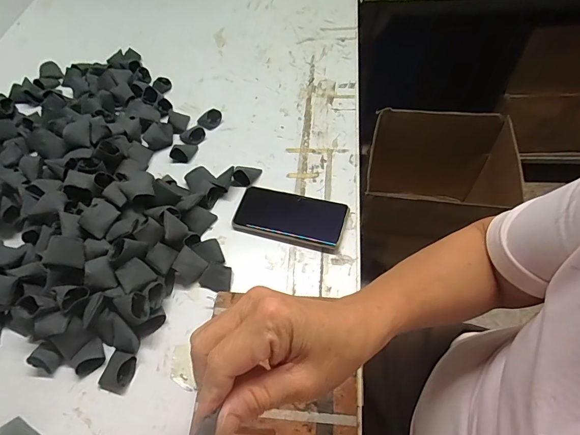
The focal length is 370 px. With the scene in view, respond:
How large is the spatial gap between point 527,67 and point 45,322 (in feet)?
3.789

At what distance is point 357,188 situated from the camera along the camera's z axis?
56.6 centimetres

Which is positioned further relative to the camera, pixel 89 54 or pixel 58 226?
pixel 89 54

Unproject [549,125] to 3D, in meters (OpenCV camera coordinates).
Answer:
(0.817, -0.289, 1.165)

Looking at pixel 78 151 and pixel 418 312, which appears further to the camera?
pixel 78 151

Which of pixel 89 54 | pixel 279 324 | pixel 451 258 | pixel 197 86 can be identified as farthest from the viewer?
pixel 89 54

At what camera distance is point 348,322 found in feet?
0.733

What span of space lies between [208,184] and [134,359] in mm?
271

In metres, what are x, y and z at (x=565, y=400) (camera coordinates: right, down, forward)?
(0.173, 0.115, 0.233)

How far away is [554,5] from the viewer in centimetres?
79.9

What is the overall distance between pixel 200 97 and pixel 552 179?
4.345 ft

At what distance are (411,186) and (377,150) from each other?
0.816ft

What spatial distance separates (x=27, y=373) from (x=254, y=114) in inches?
20.31

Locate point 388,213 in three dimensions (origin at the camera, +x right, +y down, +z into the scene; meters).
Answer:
(0.257, -0.011, 0.959)

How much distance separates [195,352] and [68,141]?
504 mm

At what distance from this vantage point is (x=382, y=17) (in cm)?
92.2

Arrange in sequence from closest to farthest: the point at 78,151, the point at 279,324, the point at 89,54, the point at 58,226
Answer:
1. the point at 279,324
2. the point at 58,226
3. the point at 78,151
4. the point at 89,54

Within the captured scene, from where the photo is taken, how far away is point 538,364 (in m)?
0.257

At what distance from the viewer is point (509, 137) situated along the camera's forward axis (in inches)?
43.90

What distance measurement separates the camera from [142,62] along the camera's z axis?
792 mm

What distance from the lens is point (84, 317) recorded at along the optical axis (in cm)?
44.6

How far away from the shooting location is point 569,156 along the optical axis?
1.273 meters
